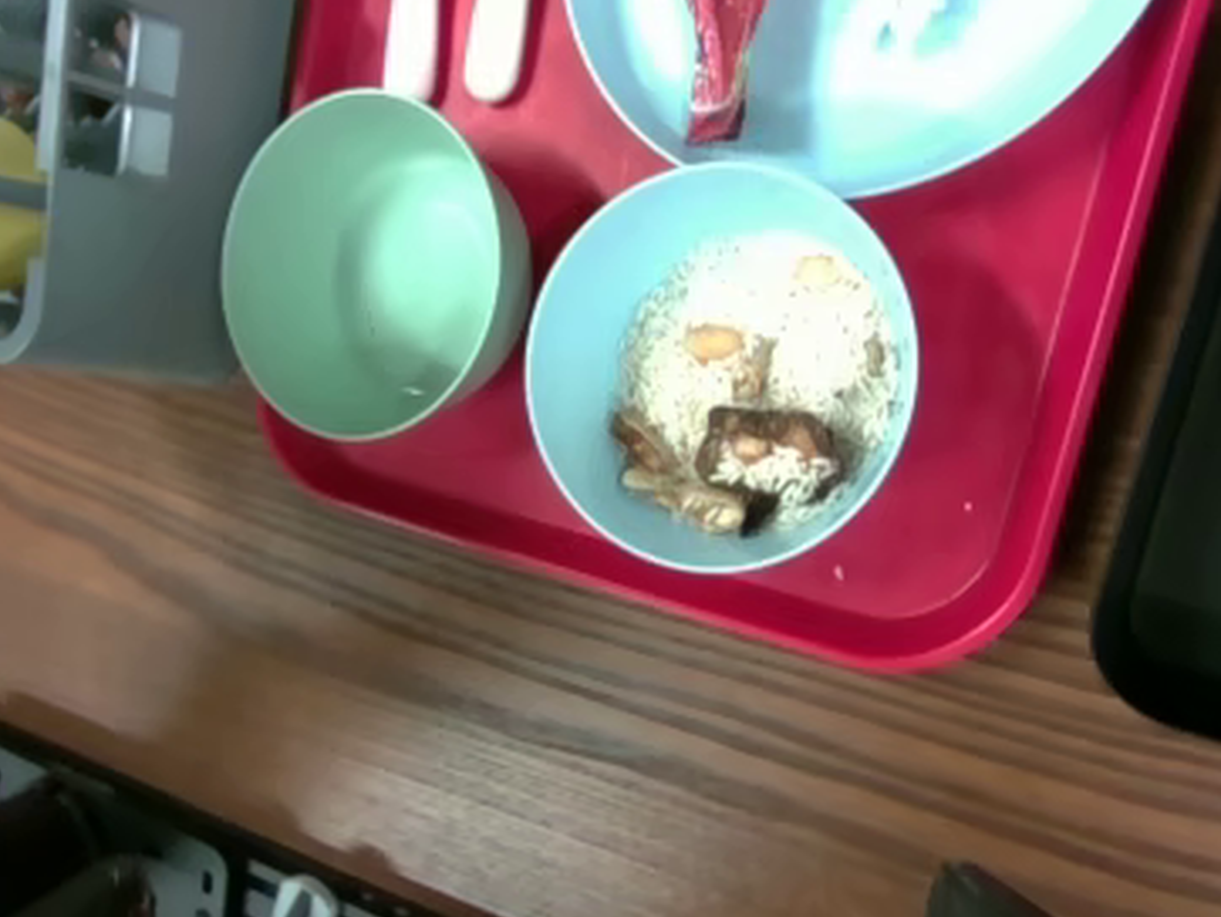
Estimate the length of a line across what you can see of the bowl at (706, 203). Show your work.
Actual size ~ 12.2 cm
Opposite edges: (721, 163), (721, 571)
Size in pixels = 571 - 163 = 408 px
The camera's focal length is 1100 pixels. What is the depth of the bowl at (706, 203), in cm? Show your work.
Depth = focal length * actual size / size in pixels = 1100 * 12.2 / 408 = 32.9 cm
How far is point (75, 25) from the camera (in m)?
0.368
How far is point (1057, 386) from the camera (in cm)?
31.5
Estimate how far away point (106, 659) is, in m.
0.525
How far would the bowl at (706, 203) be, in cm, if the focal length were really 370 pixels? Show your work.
Depth = focal length * actual size / size in pixels = 370 * 12.2 / 408 = 11.1 cm
